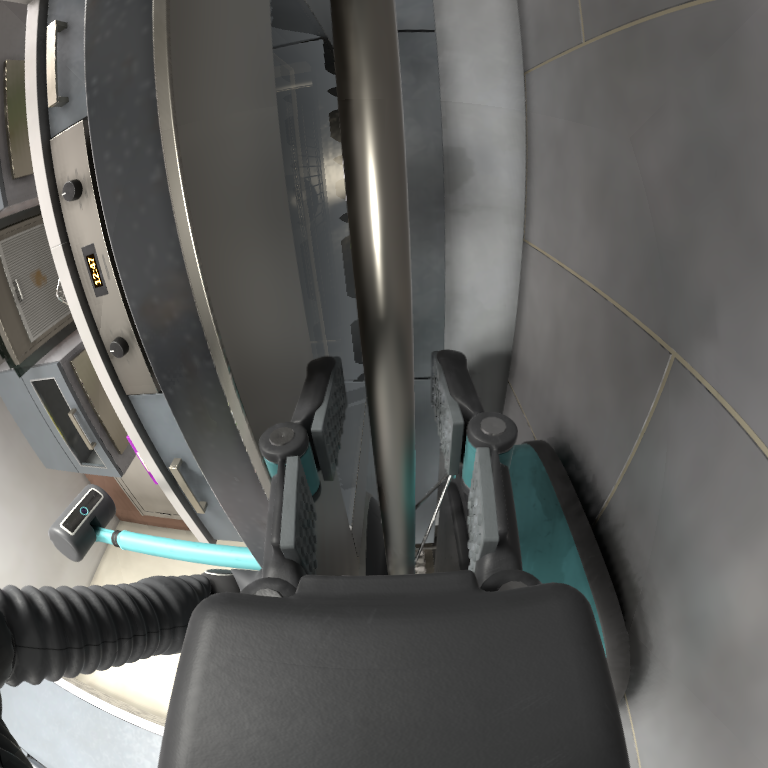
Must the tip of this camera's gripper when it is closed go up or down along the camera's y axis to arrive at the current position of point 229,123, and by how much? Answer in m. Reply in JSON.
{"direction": "up", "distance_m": 0.098}

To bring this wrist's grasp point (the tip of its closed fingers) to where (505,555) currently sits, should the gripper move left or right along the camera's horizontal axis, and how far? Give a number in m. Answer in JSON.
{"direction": "right", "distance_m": 0.026}

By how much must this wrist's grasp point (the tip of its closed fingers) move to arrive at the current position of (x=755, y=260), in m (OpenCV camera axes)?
(0.242, -0.087, 0.002)

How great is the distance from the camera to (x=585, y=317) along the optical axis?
40.1 cm

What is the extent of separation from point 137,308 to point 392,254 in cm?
9.3

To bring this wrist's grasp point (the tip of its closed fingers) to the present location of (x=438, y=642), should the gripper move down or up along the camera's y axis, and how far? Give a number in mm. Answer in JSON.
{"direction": "down", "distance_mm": 32}

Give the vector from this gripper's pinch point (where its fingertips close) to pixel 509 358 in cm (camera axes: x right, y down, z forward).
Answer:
(25.8, -5.9, 58.4)

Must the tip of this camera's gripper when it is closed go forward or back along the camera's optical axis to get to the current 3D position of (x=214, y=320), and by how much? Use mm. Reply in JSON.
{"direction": "back", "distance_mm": 33}

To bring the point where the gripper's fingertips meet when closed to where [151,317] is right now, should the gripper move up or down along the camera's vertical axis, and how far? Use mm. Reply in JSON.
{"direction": "up", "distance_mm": 29}

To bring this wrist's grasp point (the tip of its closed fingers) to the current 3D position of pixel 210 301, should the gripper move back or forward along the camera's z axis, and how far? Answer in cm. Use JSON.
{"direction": "back", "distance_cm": 3.7}

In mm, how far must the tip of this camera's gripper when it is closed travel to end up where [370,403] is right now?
26

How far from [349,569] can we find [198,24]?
0.38 metres

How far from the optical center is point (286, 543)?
0.07 meters

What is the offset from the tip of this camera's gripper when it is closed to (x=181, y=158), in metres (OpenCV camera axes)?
(-0.057, -0.067, -0.061)

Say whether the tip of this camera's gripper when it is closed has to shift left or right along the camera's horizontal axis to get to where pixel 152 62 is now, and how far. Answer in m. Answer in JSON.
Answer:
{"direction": "left", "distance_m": 0.069}

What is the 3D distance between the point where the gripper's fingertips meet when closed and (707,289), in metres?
0.26

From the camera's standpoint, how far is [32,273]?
35.36 inches

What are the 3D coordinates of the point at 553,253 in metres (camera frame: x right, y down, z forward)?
(0.248, -0.191, 0.470)

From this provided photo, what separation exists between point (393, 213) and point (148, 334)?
97 millimetres

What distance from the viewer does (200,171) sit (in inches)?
3.37
